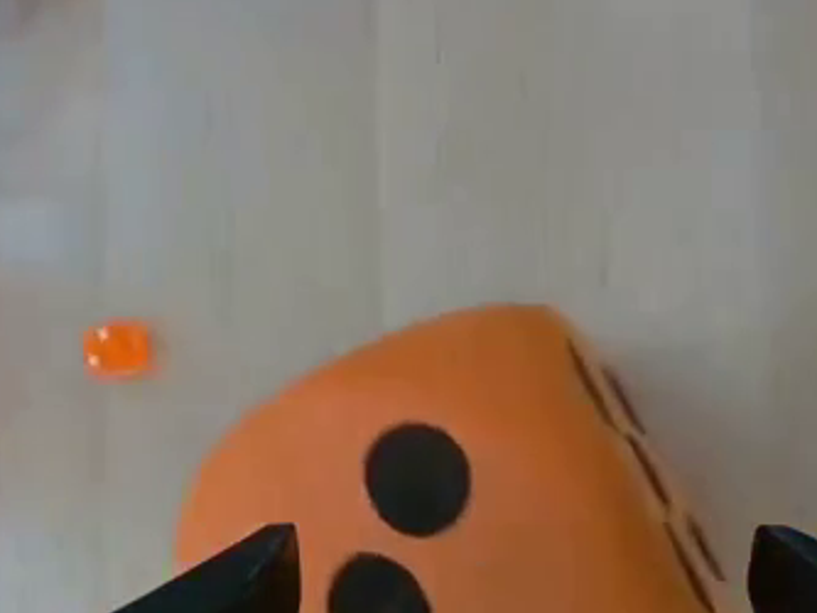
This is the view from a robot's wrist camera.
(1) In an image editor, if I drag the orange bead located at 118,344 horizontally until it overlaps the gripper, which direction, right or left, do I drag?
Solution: right
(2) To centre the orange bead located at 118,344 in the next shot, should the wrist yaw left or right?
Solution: left
